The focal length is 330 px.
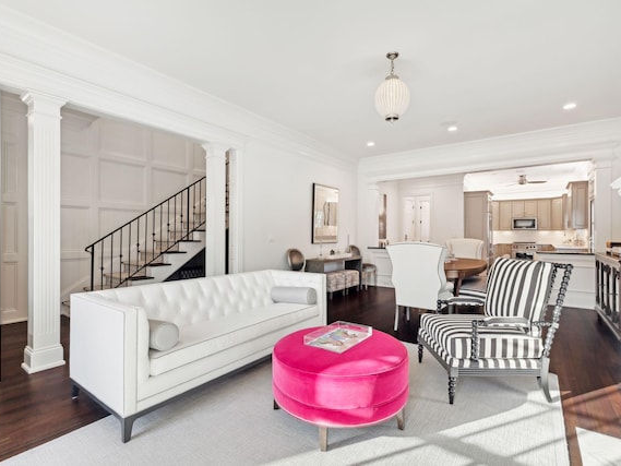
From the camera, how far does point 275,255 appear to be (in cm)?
537

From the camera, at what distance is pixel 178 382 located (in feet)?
7.27

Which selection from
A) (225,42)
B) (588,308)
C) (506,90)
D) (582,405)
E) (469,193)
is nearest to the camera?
(582,405)

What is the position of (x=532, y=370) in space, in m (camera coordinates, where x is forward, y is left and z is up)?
(2.33, -1.62, -1.00)

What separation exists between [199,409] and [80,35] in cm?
319

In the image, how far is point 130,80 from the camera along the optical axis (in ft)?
11.2

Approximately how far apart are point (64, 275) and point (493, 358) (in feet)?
18.7

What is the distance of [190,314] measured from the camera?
9.88 feet

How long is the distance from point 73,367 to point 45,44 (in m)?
2.63

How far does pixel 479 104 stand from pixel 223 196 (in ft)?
11.6

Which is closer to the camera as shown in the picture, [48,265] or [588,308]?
[48,265]

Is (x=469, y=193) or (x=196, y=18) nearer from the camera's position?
(x=196, y=18)

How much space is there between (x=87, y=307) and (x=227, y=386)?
1.15 m

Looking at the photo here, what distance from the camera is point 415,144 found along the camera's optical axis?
6.08 meters

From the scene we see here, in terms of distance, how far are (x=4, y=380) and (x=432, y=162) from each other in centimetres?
651

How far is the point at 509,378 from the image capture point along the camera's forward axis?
2709mm

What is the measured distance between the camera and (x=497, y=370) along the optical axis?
7.60ft

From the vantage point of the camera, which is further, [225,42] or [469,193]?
[469,193]

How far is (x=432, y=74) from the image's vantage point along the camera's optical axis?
3.39 metres

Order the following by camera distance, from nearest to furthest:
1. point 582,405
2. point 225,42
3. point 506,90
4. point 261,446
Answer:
point 261,446 → point 582,405 → point 225,42 → point 506,90

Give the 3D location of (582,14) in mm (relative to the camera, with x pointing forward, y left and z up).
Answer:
(2401, -2057, 1650)

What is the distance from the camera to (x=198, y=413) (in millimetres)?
2236

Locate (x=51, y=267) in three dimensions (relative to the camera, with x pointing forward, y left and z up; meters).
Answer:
(3.00, 2.27, -0.31)
